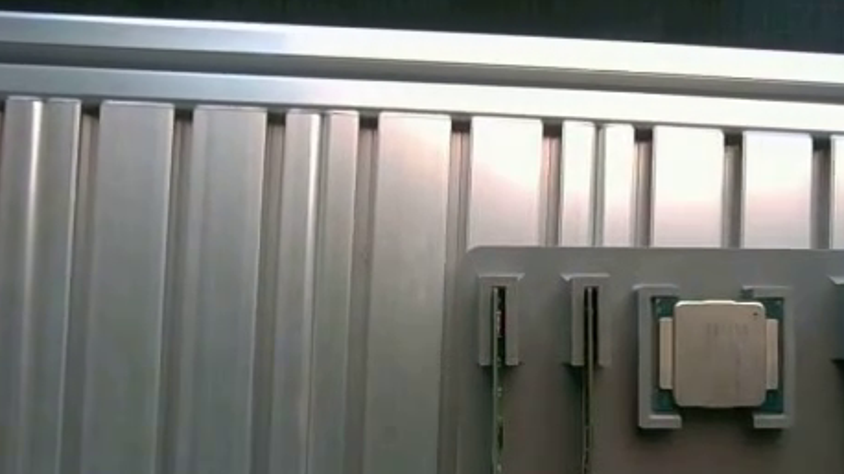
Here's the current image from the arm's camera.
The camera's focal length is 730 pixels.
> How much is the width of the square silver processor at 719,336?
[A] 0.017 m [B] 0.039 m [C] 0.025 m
B
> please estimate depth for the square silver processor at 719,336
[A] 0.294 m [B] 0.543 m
A
